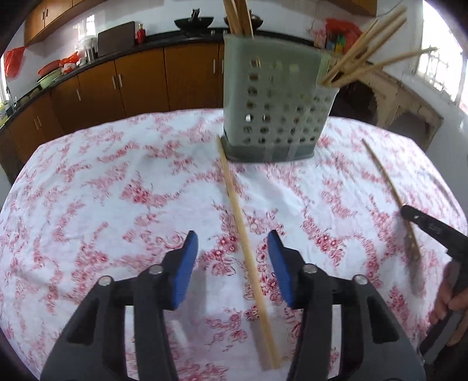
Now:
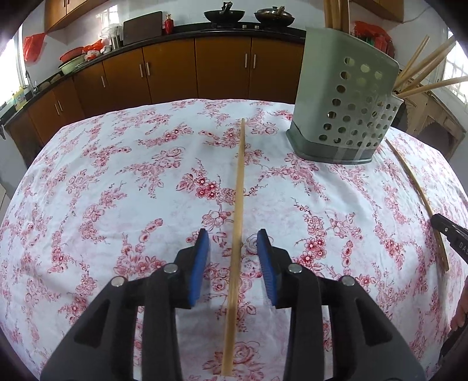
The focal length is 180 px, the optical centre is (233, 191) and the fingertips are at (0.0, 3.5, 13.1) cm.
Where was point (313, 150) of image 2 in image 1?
[240, 152]
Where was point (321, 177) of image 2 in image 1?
[246, 177]
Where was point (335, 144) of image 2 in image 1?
[261, 144]
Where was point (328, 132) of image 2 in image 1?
[249, 134]
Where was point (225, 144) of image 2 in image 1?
[162, 156]
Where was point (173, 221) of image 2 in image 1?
[115, 223]
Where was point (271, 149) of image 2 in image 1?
[201, 156]
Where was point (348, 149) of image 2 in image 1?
[277, 148]
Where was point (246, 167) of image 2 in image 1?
[176, 174]
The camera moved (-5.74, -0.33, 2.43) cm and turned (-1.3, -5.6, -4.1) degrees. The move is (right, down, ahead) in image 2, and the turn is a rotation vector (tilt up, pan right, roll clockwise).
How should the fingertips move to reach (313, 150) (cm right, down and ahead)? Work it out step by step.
Same point in image 1: (240, 152)
Lens distortion: too large to triangulate
Depth ≈ 18.2 cm
Right of the camera ≈ 8.9 cm
Down from the camera ≈ -4.5 cm
From the fingertips = (right, down, depth) − fingertips = (8.9, -4.5, 18.2) − (0.0, 3.5, 13.1) = (8.9, -8.0, 5.1) cm
Is that point where the fingertips would close? no
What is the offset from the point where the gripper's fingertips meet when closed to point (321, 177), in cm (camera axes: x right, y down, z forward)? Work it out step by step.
Same point in image 1: (246, 177)
Lens distortion: too large to triangulate
Depth ≈ 17.3 cm
Right of the camera ≈ 9.3 cm
Down from the camera ≈ -1.4 cm
From the fingertips = (right, down, depth) − fingertips = (9.3, -1.4, 17.3) − (0.0, 3.5, 13.1) = (9.3, -4.9, 4.2) cm
Is that point where the fingertips would close? no
